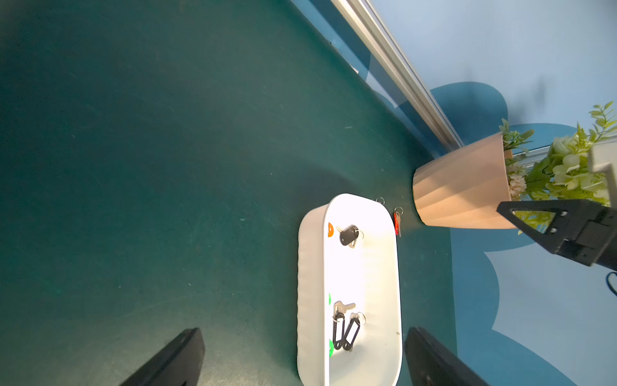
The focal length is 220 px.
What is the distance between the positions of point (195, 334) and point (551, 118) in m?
0.785

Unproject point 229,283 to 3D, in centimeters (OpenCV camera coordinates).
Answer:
(-7.9, 7.9, 22.7)

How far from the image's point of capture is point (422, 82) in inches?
15.85

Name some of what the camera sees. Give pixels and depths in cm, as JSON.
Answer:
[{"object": "box", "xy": [377, 268], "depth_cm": 34.3}]

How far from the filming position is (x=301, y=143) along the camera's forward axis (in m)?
0.314

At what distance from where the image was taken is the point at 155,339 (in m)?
0.182

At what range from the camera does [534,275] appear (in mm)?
554

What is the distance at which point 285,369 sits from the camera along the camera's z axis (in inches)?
10.09

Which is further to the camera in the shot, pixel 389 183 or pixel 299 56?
pixel 389 183

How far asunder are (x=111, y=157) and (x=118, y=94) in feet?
0.171

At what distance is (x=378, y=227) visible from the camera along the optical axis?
13.41 inches

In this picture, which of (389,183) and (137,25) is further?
(389,183)

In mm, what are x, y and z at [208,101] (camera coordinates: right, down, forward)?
(-105, -104, 234)

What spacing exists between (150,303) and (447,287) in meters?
0.700

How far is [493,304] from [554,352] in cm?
13.1

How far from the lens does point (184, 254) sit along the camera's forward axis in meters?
0.203

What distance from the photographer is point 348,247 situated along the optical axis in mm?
350

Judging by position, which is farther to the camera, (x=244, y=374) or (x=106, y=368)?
(x=244, y=374)
